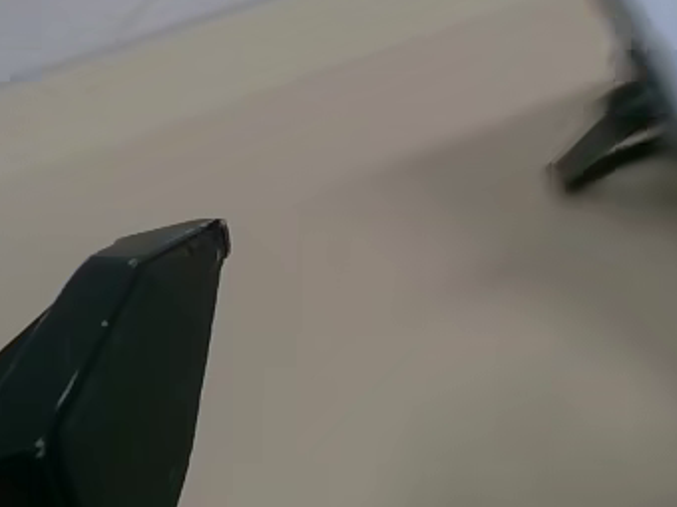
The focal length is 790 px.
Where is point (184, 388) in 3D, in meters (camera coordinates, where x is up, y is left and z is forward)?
(-0.014, 0.016, 0.088)

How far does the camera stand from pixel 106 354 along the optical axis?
0.07m

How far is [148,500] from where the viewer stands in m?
0.08

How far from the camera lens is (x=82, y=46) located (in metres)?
0.54

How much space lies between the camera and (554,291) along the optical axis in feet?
0.85

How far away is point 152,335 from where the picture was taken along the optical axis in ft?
0.26

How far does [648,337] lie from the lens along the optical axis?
23.3 centimetres

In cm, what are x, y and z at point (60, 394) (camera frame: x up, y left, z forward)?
(-1.1, 2.2, 6.6)

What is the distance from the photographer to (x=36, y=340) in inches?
2.78

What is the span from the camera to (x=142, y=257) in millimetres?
81

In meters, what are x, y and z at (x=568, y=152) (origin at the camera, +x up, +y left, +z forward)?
(0.039, -0.087, 0.289)

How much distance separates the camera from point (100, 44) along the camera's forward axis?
542mm
